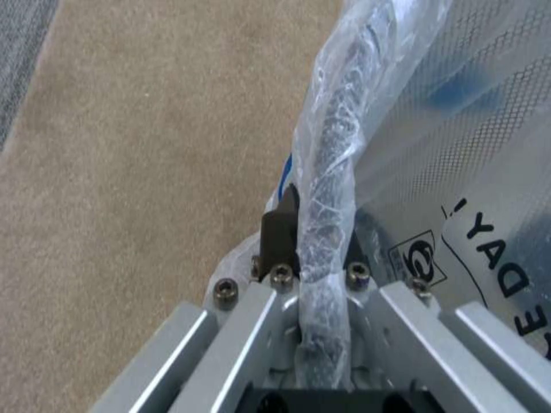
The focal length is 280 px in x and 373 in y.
Assess if the spot at pixel (465, 213) is at a larger distance from the camera than the spot at pixel (57, 129). Write 1 for yes and 0 for no.
Answer: 0
how much further is the spot at pixel (300, 74) than the spot at pixel (77, 126) from the cam
A rough figure will do.
Answer: About 8 centimeters further away.
Judging from the image, how far is the spot at pixel (252, 60) from the spot at pixel (300, 74)? A rough figure will do.
Answer: About 8 centimeters, straight-line.
Roughly how far is the spot at pixel (77, 126) from the spot at pixel (465, 213) in the actual scene? A rough figure will do.
Answer: Around 45 centimeters.
I want to know how far the spot at pixel (335, 172) is from the spot at pixel (162, 53). A rough figure will do.
Answer: Around 39 centimeters.
So how far away from us is the spot at pixel (335, 172) in this picture? A rough figure will do.
Answer: The depth is 10 centimeters.
If I'm looking through this camera, how far away is the spot at pixel (252, 60)? A rough figure will do.
Answer: Looks like 43 centimeters.
Give the depth of the spot at pixel (162, 53) relative to the camera. A rough figure will do.
Answer: Close to 41 centimeters.
